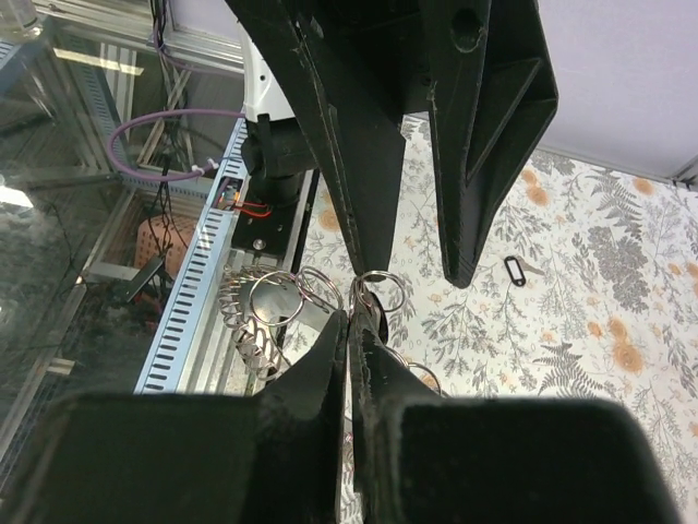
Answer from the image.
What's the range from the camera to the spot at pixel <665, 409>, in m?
Maybe 0.557 m.
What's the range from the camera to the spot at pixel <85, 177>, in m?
Maybe 0.550 m.
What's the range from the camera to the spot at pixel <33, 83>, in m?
Maybe 0.609 m.
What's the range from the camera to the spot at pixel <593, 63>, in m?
Maybe 0.684 m.
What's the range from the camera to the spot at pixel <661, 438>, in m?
Maybe 0.536 m.
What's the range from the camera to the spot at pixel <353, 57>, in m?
Maybe 0.157 m.
